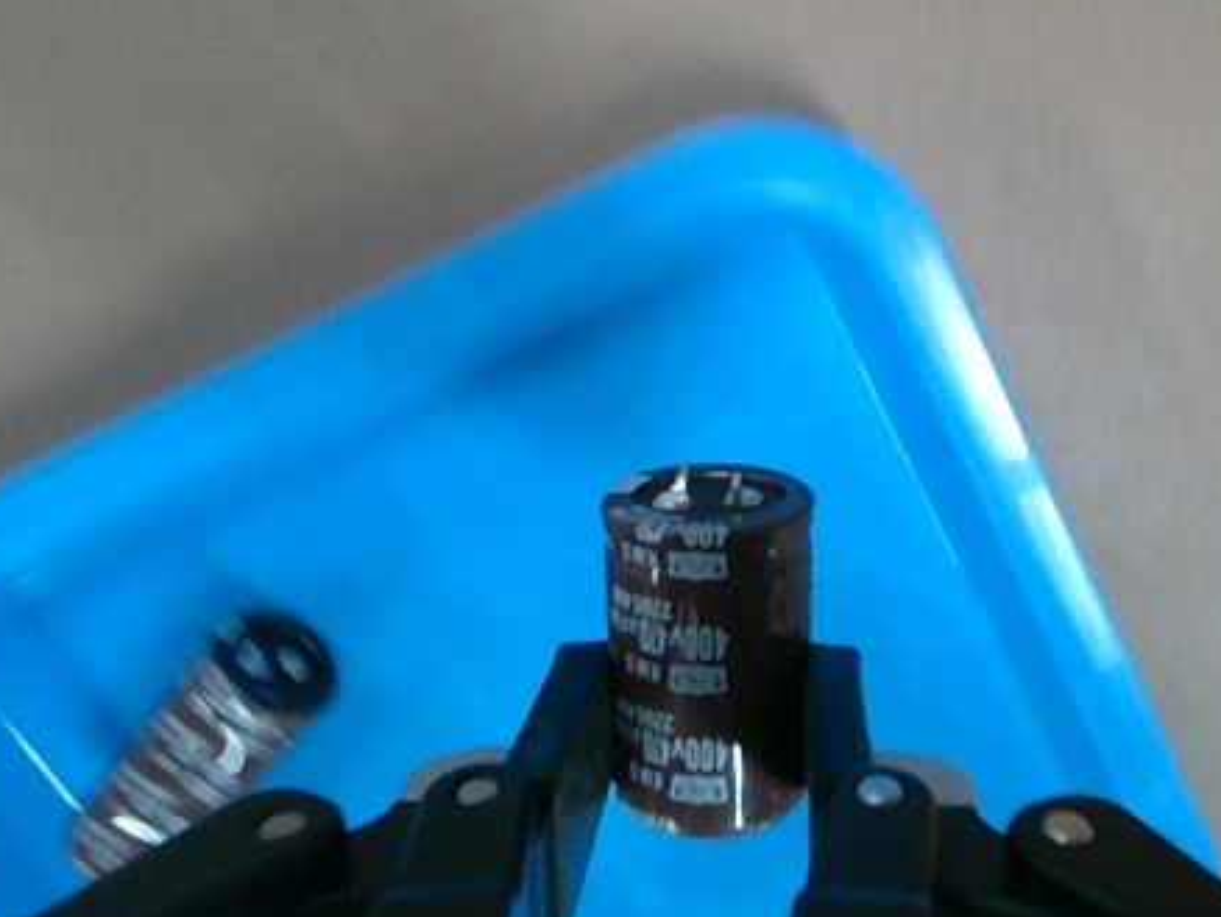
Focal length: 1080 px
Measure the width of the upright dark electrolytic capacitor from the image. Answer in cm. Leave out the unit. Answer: 3
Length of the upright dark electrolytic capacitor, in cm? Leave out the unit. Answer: 5
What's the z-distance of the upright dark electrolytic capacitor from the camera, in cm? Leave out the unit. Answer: 14
